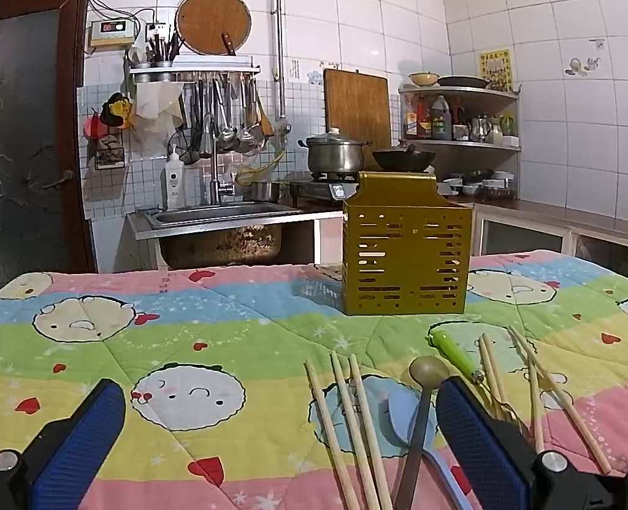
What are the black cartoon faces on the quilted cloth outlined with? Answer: The faces are white, not black, with dark outlines.
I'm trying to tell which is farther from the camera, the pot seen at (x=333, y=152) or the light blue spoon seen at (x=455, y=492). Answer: the pot
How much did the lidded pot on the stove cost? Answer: I can't tell the pot's price from a photo.
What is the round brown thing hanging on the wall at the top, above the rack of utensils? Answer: A round wooden cutting board
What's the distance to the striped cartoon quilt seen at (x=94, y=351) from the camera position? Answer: 327 mm
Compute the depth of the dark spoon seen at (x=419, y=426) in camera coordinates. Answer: 239 mm
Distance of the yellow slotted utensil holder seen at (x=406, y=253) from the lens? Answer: 432 mm
